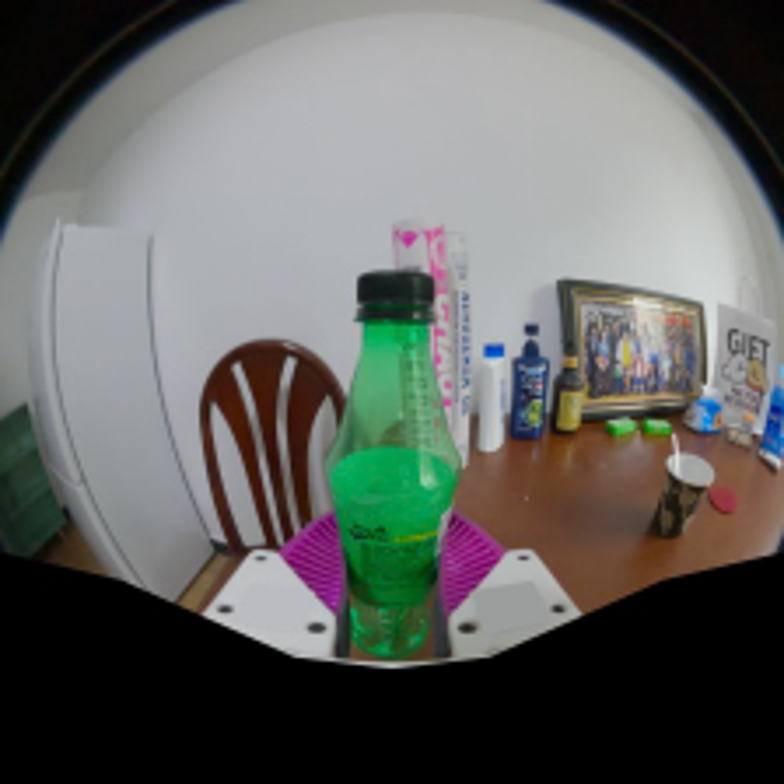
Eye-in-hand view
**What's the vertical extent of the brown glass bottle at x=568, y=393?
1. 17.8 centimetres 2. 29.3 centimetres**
1

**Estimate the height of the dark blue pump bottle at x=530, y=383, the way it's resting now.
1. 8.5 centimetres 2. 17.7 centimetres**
2

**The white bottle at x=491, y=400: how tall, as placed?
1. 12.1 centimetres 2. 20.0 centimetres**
2

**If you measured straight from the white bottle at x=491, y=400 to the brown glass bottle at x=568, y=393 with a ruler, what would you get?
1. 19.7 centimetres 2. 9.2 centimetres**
1

